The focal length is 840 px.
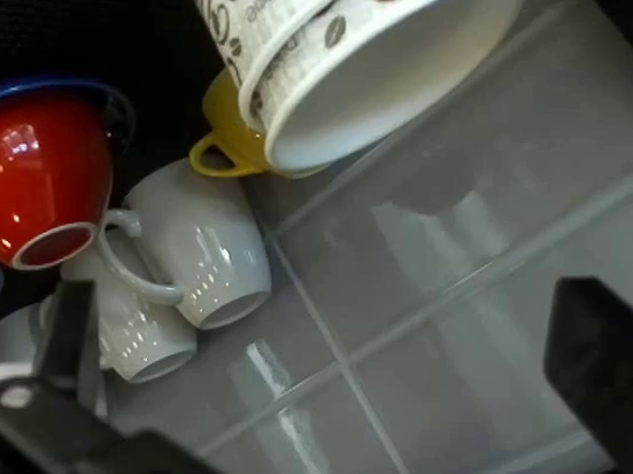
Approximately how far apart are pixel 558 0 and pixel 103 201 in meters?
0.284

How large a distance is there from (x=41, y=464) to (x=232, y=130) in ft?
1.293

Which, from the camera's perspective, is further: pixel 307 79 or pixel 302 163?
pixel 302 163

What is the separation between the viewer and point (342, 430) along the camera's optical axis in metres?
0.613

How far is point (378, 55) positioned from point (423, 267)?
1.091 ft

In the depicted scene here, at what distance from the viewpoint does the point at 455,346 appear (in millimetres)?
564

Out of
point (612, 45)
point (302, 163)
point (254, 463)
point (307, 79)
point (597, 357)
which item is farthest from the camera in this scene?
point (254, 463)

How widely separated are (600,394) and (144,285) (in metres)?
0.426

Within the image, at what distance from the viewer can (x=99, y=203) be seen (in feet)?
1.285

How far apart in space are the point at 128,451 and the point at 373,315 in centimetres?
50.0

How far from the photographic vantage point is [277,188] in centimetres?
61.3

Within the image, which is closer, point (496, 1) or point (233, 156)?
point (496, 1)

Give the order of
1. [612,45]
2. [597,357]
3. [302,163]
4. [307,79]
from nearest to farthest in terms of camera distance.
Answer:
1. [597,357]
2. [307,79]
3. [302,163]
4. [612,45]

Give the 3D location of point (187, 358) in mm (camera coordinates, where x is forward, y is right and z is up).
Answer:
(630, -97, -92)

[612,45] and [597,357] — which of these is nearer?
[597,357]

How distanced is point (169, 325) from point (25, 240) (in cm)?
23.4

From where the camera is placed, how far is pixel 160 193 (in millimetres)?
551

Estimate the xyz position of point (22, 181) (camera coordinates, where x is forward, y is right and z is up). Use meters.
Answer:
(0.363, -0.132, 0.025)

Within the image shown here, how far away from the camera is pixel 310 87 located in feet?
0.748

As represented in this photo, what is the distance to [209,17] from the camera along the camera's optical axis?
0.849 feet

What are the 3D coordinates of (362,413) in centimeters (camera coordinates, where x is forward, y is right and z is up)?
(60.3, 3.0, -12.2)

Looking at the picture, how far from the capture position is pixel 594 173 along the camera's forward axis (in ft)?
1.667

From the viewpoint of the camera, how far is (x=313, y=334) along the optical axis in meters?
0.615
